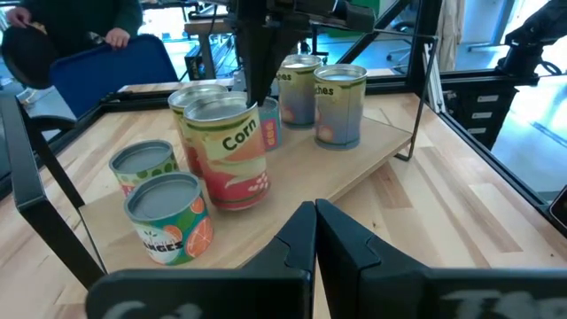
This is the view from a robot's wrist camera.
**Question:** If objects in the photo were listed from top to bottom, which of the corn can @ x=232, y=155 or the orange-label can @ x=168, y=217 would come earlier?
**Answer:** The corn can.

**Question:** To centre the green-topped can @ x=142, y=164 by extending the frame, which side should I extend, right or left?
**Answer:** Left.

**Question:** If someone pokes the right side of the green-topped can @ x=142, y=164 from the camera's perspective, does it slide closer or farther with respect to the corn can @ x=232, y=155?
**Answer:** Farther.

